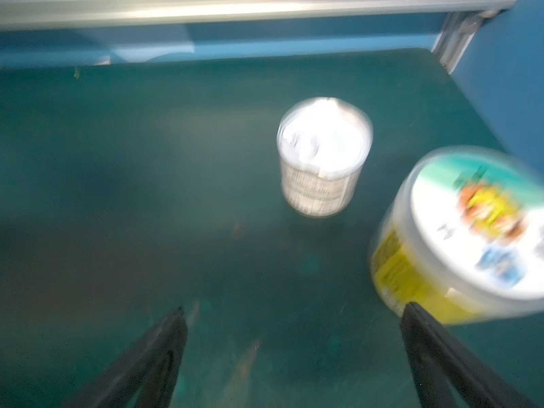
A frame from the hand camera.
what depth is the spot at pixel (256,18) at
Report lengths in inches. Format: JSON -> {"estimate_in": 11.6}
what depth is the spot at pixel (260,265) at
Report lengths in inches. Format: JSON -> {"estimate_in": 7.8}
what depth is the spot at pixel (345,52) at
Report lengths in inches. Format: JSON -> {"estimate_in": 13.5}
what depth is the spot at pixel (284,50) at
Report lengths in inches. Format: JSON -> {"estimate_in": 13.7}
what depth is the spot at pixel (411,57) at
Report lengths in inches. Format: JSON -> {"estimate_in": 13.0}
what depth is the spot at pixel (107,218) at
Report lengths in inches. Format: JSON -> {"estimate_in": 9.0}
